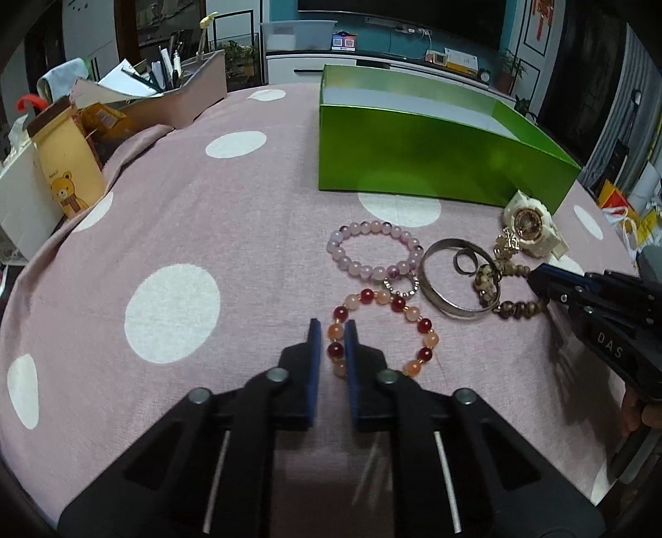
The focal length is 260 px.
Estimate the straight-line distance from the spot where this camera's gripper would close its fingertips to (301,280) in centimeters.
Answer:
3.5

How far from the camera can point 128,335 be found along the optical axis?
11.6 cm

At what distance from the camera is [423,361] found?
0.395 feet

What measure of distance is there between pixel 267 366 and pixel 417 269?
106 millimetres

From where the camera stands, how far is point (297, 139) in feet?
0.856

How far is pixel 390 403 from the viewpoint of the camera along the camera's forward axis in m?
0.069

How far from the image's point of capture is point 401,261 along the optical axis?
0.151 meters

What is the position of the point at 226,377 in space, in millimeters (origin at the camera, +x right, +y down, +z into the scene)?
(-53, 58, 112)

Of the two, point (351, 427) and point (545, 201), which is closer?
point (351, 427)

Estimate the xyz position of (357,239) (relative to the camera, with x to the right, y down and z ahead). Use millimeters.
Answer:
(18, -15, 171)

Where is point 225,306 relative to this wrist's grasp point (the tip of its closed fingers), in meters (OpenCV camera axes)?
(-0.060, -0.009, 0.006)

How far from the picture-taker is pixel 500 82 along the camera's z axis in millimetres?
1449

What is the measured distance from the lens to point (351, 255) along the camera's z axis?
0.163 m

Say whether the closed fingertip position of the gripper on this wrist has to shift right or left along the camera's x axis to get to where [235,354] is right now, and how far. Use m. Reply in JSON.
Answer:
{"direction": "left", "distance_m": 0.049}

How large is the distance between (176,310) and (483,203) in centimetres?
26.7

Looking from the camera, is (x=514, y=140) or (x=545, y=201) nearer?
(x=514, y=140)

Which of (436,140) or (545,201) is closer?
(436,140)

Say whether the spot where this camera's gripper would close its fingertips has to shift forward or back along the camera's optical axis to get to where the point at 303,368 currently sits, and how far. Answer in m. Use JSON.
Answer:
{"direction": "back", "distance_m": 0.045}

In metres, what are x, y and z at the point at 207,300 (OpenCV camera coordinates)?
(-0.073, 0.022, 0.137)

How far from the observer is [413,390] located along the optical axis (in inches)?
2.78

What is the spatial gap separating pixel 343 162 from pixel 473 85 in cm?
209.2

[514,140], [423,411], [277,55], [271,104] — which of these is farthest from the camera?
[277,55]

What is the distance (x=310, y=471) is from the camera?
86 millimetres

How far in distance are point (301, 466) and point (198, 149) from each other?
1.026 ft

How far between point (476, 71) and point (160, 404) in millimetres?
2560

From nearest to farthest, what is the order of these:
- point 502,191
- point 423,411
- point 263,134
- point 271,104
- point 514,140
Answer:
point 423,411, point 514,140, point 502,191, point 263,134, point 271,104

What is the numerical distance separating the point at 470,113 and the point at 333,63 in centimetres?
150.9
